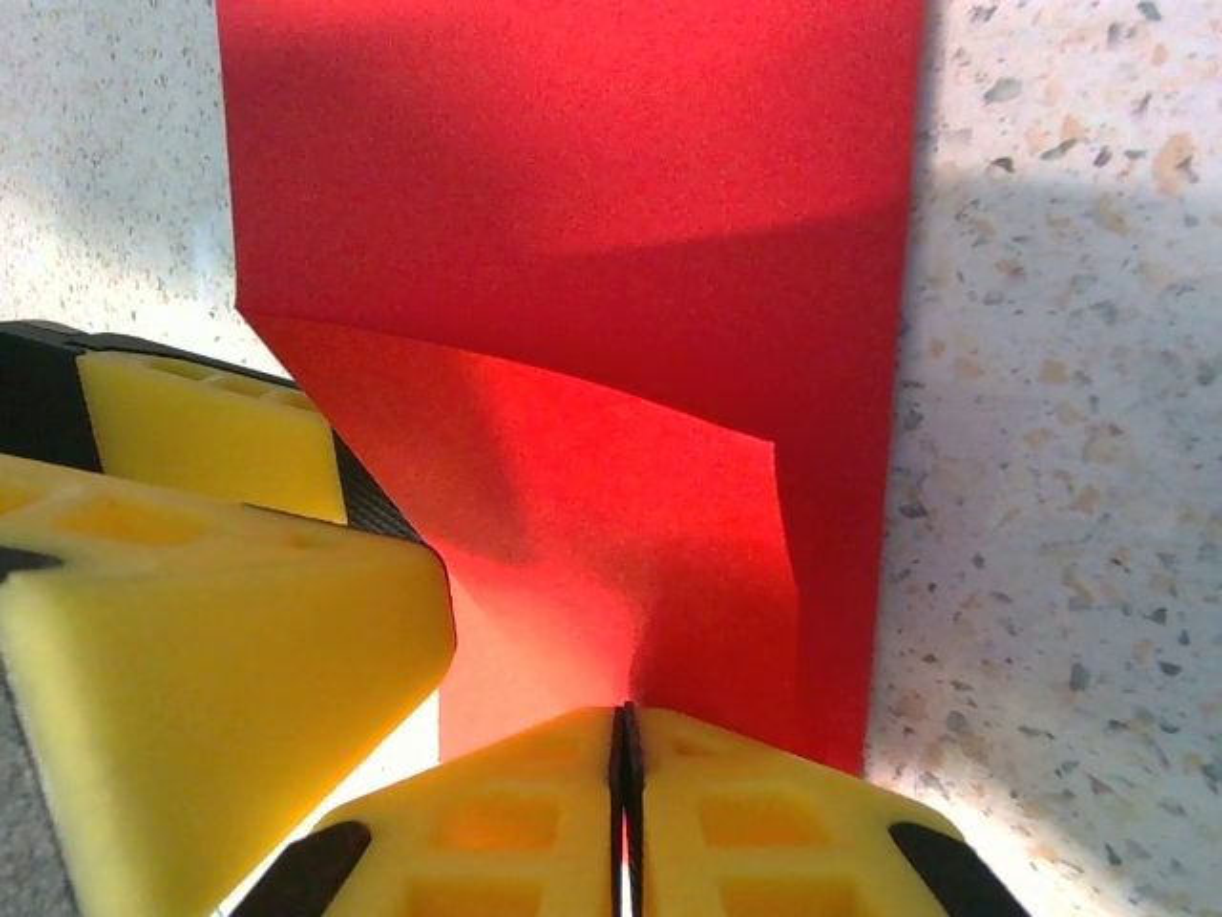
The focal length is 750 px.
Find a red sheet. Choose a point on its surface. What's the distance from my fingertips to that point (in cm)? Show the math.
Where the fingertips would meet: pixel (625, 744), depth ≈ 9.3 cm
Red sheet: pixel (569, 253), depth ≈ 11.4 cm
Forward = object depth - fingertip depth = 11.4 - 9.3 = 2.1 cm
Right of the fingertips ≈ -0.8 cm
Down from the fingertips ≈ -6.7 cm
Total distance = sqrt(forward^2 + right^2 + down^2) = sqrt(2.1^2 + (-0.8)^2 + (-6.7)^2) = 7.1 cm
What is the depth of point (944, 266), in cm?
9.1
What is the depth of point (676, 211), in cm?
10.5
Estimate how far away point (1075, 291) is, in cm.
8.3
